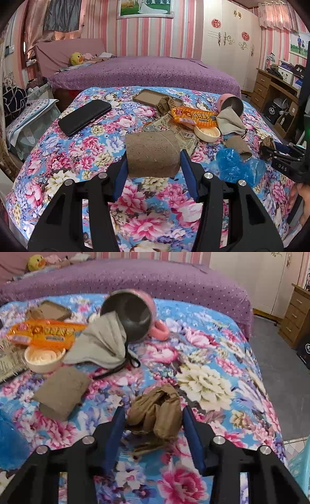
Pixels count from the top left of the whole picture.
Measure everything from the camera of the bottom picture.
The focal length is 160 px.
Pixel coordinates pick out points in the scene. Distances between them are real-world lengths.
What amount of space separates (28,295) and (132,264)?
3.030 feet

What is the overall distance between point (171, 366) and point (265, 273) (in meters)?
2.521

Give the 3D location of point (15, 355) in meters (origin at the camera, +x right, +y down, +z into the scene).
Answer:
(-0.210, -0.029, 0.174)

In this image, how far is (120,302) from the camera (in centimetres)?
20.6

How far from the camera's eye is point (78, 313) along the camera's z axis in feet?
0.937

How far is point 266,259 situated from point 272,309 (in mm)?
813

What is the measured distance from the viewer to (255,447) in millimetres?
124

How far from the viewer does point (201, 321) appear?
277mm

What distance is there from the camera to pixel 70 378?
143 mm

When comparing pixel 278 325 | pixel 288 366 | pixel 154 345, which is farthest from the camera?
pixel 278 325

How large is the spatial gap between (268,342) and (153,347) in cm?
171.8

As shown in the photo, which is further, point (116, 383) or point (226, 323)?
point (226, 323)

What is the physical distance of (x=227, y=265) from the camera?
1608mm

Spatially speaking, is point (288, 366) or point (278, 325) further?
point (278, 325)

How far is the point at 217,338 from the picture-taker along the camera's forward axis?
0.247m

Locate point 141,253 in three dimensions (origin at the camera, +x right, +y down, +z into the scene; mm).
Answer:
(-227, -2047, 2090)

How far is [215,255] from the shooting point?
1.549 meters
